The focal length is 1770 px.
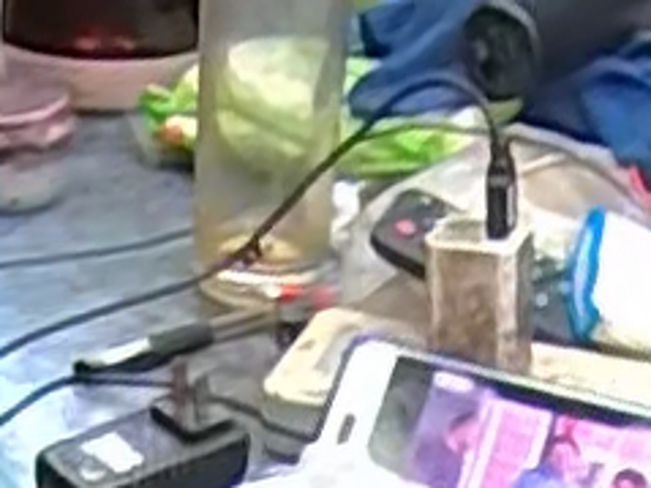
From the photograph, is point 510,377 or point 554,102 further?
point 554,102

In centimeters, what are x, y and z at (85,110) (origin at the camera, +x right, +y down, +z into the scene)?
(-13.7, -7.6, 100.5)

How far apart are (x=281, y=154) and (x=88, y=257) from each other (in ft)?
0.368

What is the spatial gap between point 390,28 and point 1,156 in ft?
0.753

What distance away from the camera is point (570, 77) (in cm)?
89.6

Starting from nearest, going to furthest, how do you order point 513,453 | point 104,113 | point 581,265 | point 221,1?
point 513,453
point 581,265
point 221,1
point 104,113

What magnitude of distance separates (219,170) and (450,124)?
0.386 ft

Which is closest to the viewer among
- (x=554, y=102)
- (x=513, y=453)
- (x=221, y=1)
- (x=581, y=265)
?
(x=513, y=453)

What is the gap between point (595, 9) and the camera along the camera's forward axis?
91.7 centimetres

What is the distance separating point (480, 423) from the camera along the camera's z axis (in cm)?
63.3

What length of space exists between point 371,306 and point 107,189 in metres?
0.220

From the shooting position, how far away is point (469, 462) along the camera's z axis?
62.7 centimetres

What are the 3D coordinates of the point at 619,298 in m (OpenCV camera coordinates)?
(0.116, 0.022, 0.710)

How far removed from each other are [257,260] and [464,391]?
0.661ft

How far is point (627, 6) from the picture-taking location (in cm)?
93.1

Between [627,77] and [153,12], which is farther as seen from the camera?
[153,12]

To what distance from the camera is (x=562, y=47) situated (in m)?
0.890

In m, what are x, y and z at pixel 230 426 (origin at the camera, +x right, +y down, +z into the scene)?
(-0.035, 0.067, 0.645)

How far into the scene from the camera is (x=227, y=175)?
87.8 centimetres

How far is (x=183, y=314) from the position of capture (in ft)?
2.514

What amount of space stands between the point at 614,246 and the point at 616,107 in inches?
7.91

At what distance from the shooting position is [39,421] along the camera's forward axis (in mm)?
687

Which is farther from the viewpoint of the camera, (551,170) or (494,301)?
(551,170)
